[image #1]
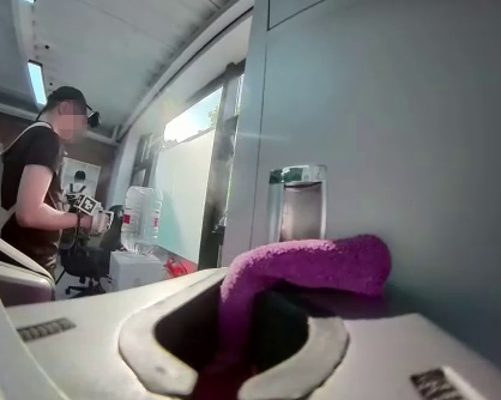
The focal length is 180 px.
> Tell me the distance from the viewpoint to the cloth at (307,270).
Roughly 78 mm
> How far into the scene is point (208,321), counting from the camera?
Roughly 86 mm
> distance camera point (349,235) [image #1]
Roughly 92 mm
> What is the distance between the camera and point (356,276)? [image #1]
Roughly 77 mm
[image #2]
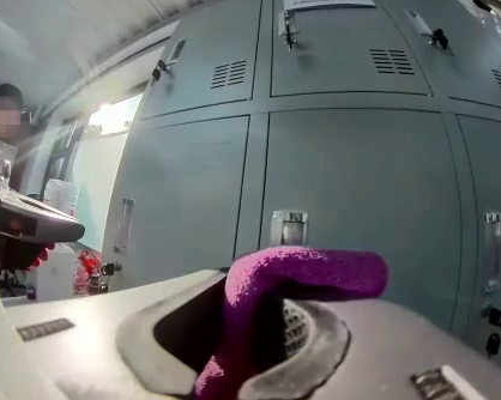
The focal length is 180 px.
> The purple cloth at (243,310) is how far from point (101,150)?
Roughly 2400 mm
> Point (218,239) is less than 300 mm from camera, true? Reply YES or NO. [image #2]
YES
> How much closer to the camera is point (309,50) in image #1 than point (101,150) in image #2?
1538 mm
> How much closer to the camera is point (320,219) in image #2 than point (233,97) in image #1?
1209 mm
